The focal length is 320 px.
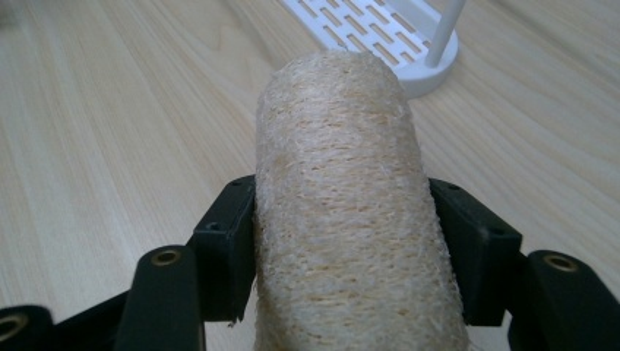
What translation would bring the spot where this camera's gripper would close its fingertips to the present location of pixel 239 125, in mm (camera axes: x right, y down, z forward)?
(-49, -35, 69)

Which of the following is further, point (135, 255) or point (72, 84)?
point (72, 84)

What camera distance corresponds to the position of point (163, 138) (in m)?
0.179

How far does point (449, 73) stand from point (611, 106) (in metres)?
0.091

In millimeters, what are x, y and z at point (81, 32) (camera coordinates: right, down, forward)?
(-158, -98, 218)

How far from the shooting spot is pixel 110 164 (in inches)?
6.78

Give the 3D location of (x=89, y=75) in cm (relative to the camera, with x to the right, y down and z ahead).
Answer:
(-14.0, -6.4, 20.0)

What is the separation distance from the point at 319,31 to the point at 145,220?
0.503 feet

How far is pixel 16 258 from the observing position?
0.497 ft

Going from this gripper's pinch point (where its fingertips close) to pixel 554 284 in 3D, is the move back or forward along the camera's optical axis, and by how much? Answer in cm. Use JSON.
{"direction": "back", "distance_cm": 5.6}

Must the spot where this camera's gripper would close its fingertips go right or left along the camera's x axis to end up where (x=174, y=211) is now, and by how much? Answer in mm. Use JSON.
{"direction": "left", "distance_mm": 77}

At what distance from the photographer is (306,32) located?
211 millimetres

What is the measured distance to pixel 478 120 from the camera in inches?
7.02

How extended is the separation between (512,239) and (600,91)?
19.1 cm

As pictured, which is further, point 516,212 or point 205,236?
point 516,212

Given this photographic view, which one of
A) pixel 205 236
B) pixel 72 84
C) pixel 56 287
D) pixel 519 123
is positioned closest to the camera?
pixel 205 236

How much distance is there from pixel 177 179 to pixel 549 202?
189 mm

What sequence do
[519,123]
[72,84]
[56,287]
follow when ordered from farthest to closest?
[72,84], [519,123], [56,287]

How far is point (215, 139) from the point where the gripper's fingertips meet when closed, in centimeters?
9.3

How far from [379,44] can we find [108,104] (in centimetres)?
17.0

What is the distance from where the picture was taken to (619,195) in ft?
0.517

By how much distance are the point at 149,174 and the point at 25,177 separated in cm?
6.8

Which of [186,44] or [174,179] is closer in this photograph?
[174,179]

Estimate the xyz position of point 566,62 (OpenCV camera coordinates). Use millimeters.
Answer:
(159, -70, 195)

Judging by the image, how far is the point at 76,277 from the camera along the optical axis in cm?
14.7

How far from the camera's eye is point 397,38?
20.3cm

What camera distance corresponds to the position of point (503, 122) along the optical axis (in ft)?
0.582
